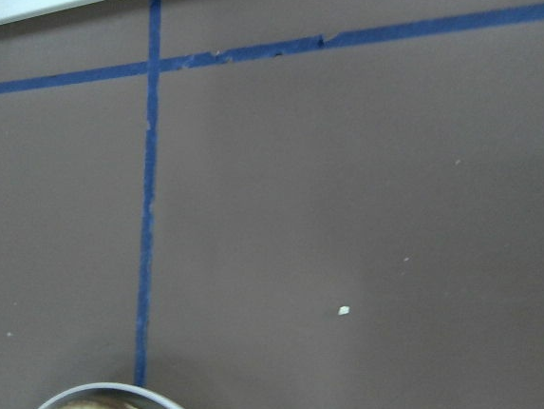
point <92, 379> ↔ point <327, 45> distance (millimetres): 297
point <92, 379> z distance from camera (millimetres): 334
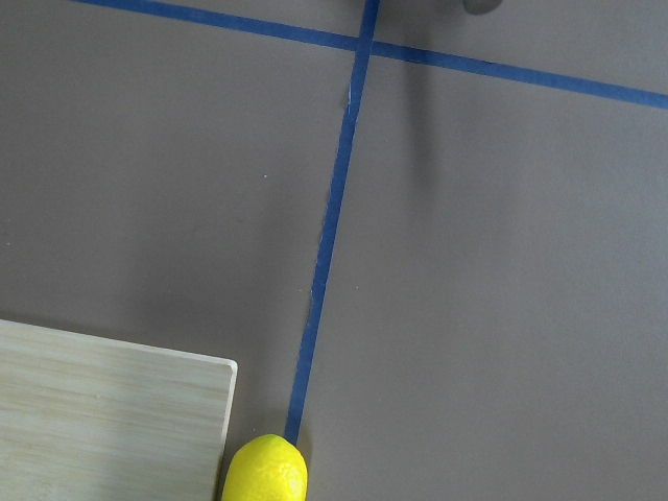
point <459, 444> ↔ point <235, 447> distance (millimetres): 158
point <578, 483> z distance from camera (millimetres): 340
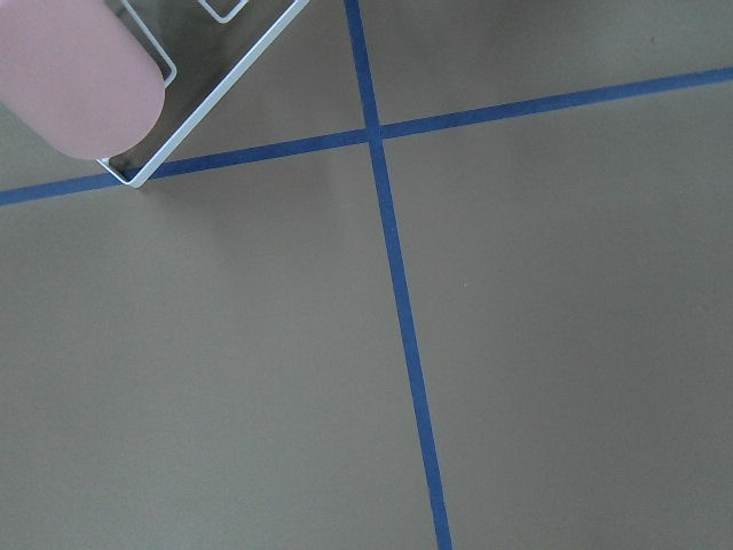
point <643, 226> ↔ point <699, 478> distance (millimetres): 183
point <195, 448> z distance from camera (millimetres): 375
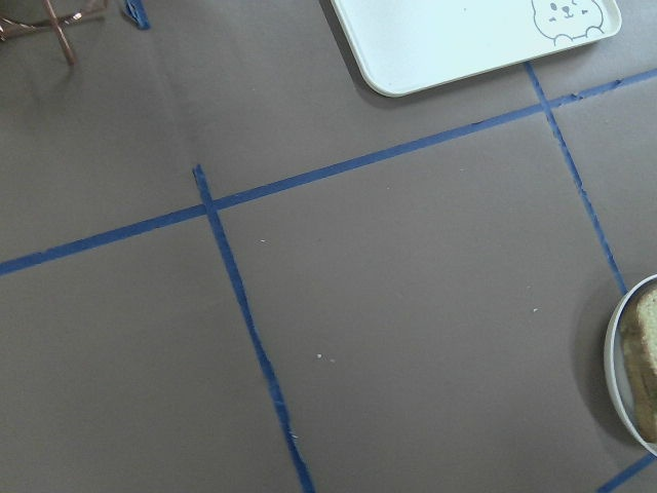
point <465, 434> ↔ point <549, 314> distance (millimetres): 160
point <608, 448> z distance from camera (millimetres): 495
